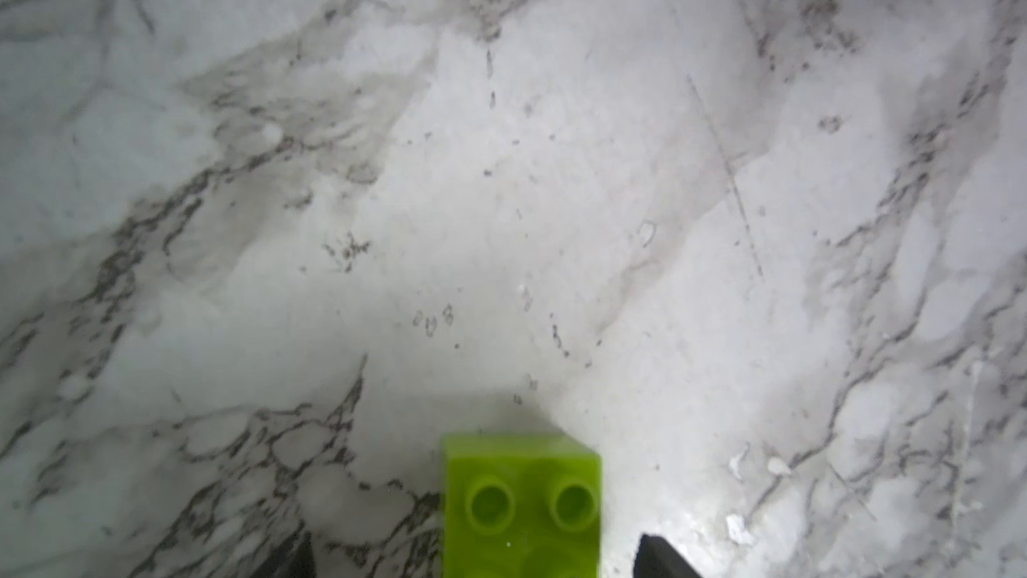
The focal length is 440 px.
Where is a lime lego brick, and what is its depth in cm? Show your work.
Pixel: (521, 482)
Endpoints: (444, 532), (599, 533)
Apparent size = sqrt((599 - 444)^2 + (533 - 532)^2) = 155 px
Actual size ≈ 3.2 cm
Distance from the camera = focal length * actual size / apparent size = 440 * 3.2 / 155 = 9.1 cm
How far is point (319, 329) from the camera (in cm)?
9.2
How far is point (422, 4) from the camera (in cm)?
9.7
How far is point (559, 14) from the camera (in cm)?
10.3
